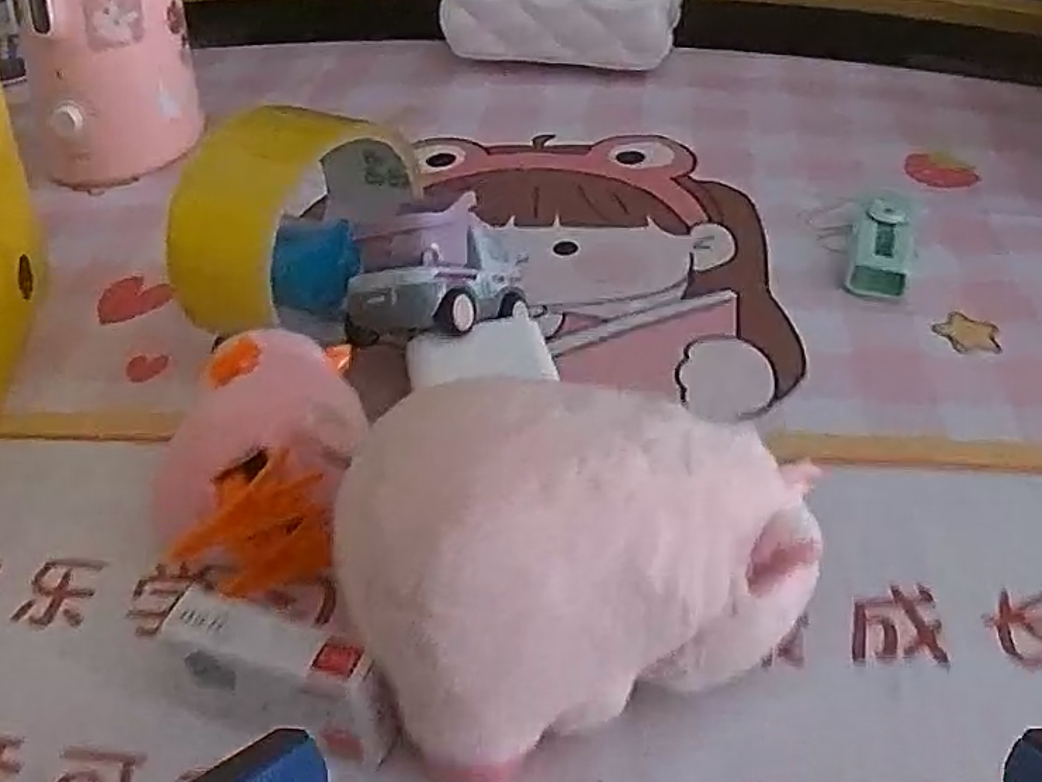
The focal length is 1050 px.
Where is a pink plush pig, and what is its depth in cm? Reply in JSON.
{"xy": [571, 567], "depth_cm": 20.5}
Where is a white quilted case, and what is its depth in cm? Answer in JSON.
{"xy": [557, 4], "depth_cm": 50.2}
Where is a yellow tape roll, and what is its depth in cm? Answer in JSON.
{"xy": [248, 229], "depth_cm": 28.9}
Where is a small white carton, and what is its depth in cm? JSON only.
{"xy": [276, 665], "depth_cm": 21.9}
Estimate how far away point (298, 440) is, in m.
0.25
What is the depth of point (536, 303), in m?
0.38
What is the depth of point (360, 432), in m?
0.27
